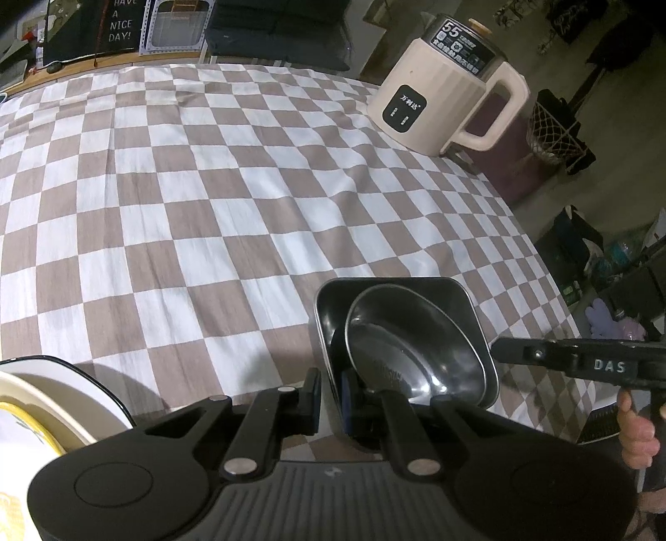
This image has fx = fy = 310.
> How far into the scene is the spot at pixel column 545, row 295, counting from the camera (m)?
It's 0.398 m away.
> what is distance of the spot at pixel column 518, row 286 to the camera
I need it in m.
Around 0.368 m.
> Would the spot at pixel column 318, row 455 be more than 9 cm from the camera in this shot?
yes
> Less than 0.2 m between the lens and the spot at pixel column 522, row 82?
no
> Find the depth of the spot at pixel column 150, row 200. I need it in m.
The spot at pixel column 150, row 200 sits about 0.208 m away.
